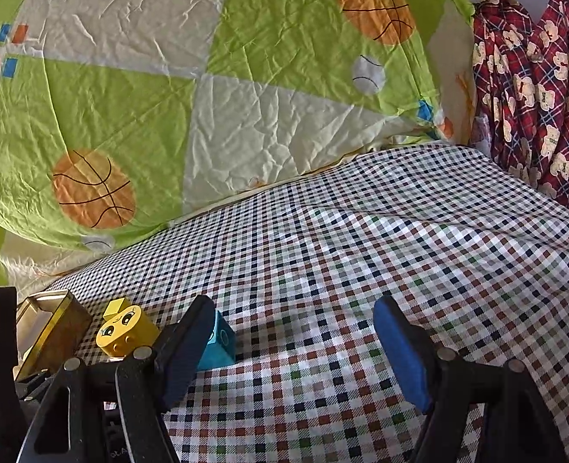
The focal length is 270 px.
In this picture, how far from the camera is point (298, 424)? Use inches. 5.0 inches
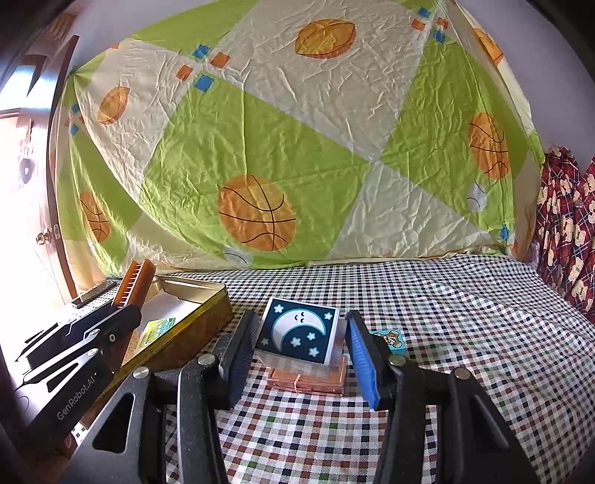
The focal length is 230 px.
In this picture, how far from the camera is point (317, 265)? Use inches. 19.1 inches
